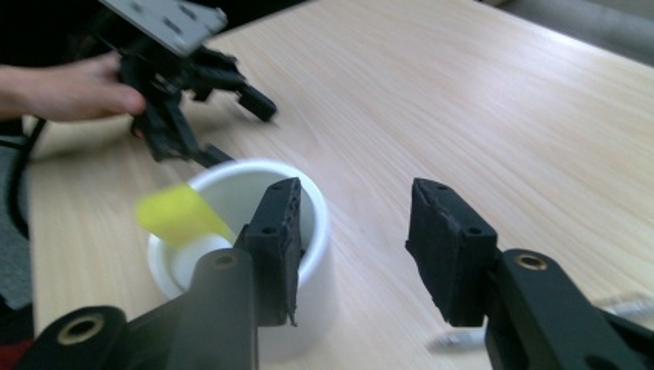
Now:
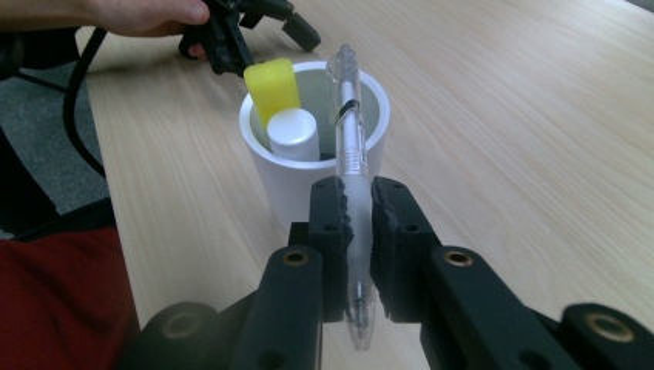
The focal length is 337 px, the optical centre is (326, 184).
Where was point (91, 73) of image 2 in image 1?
[36, 160]
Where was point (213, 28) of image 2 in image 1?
[148, 115]
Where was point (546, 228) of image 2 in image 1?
hidden
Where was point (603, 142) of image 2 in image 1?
[589, 207]
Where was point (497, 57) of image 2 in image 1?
[465, 114]
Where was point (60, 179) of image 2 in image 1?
hidden
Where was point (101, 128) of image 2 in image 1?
[36, 226]
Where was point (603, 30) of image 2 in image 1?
[573, 77]
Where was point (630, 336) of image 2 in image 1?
on the gripper
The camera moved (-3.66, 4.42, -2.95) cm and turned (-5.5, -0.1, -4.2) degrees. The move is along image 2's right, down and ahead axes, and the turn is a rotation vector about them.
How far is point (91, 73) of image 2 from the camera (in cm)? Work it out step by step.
In image 1: (36, 160)
Lens distortion: small
Corrected for the turn = (36, 160) rotated by (5.5, 0.1, 4.2) degrees = (37, 106)
Shift in x = 37 - 91 = -54 px
Pixels from centre = 37 - 326 = -289 px
Depth = (focal length * move right - pixels from centre * move ahead) / shift = (337 * (-3.66) - (-289) * (-2.95)) / (-54) = (-1233.42 - 852.55) / (-54) = -2085.97 / (-54) = 38.6 cm
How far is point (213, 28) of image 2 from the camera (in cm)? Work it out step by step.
In image 1: (148, 115)
Lens distortion: small
Corrected for the turn = (148, 115) rotated by (5.5, 0.1, 4.2) degrees = (151, 67)
Shift in x = 151 - 213 = -62 px
Pixels from centre = 151 - 326 = -175 px
Depth = (focal length * move right - pixels from centre * move ahead) / shift = (337 * (-3.66) - (-175) * (-2.95)) / (-62) = (-1233.42 - 516.25) / (-62) = -1749.67 / (-62) = 28.2 cm
